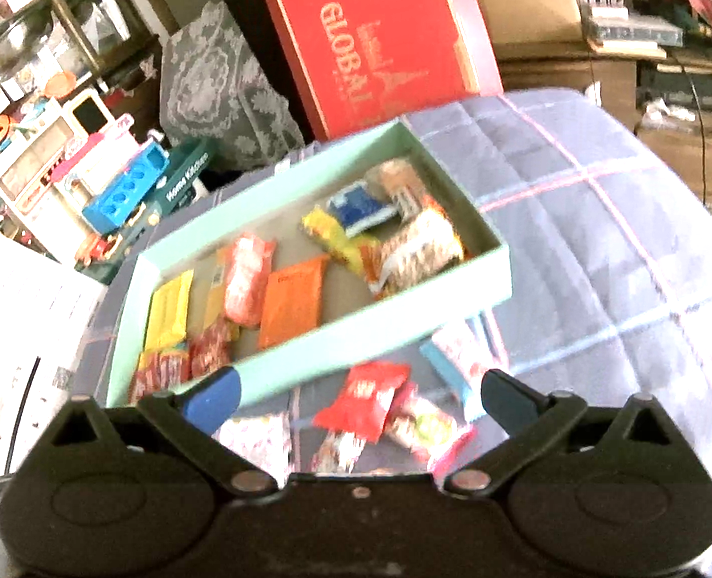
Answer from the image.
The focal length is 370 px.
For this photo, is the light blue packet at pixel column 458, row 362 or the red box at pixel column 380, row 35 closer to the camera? The light blue packet is closer.
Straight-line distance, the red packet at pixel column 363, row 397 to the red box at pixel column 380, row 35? Somewhere around 545 millimetres.
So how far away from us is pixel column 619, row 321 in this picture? Pixel column 619, row 321 sits about 225 millimetres away.
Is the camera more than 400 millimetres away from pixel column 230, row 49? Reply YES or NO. YES
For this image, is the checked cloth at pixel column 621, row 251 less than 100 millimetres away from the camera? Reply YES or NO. NO
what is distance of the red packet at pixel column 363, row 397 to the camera Close to 250 millimetres.
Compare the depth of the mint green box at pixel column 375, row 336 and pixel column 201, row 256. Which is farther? My answer is pixel column 201, row 256.
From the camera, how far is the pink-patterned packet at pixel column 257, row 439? Around 274 millimetres.
